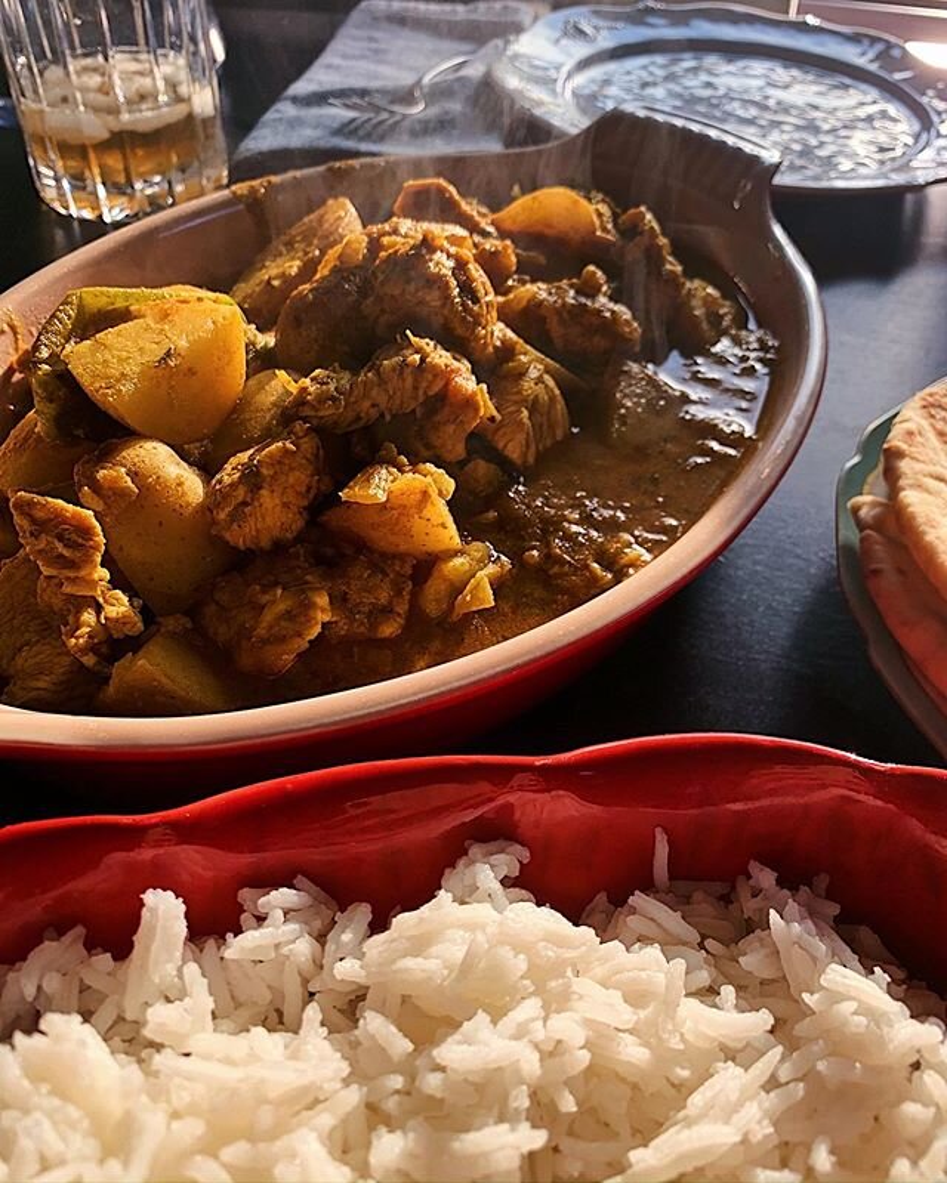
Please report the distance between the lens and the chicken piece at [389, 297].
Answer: 53 centimetres
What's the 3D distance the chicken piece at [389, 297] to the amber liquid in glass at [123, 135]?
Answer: 24 centimetres
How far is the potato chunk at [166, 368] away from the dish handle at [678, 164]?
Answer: 23 centimetres
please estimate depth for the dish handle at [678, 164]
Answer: 65 centimetres
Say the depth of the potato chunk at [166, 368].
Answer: 51 centimetres
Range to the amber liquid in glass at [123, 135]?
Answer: 72 centimetres
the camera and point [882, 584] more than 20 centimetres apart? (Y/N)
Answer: Y
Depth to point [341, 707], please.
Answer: 46 centimetres
